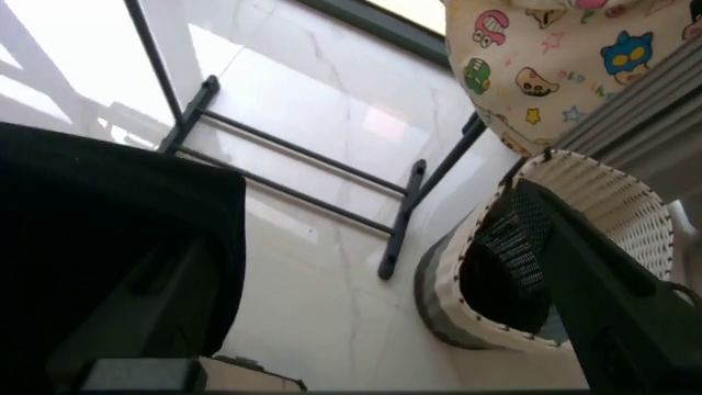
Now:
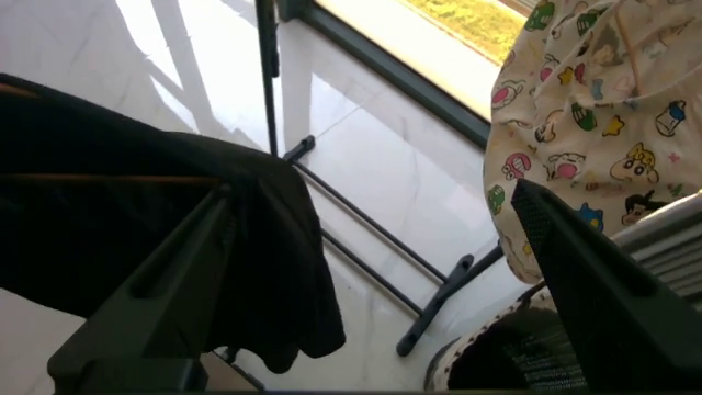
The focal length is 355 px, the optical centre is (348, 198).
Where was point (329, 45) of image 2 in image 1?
out of view
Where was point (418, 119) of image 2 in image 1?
[326, 32]
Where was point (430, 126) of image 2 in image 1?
[342, 37]
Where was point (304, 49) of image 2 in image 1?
out of view
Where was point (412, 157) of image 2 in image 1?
[334, 77]
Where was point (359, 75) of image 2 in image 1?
out of view
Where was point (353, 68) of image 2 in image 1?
out of view
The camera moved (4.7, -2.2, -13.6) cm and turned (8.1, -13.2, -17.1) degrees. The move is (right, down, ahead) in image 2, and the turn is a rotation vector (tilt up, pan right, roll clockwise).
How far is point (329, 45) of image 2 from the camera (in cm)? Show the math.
Same point in image 1: out of view, so can't triangulate
Depth ≈ 110.8 cm
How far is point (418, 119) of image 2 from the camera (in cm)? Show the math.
Same point in image 1: (326, 32)
Lens distortion: small
Without the rotation = (326, 32) rotated by (-8.1, 13.2, 17.1) degrees = (448, 99)
Parallax in x = 448 - 418 = 30 px
Pixels from centre = 448 - 348 = 100 px
Depth = (focal length × move right - pixels from centre × move ahead) / parallax = (355 × 4.7 - 100 × (-13.6)) / 30 = (1668.5 - (-1360)) / 30 = 3028.5 / 30 = 101.0 cm
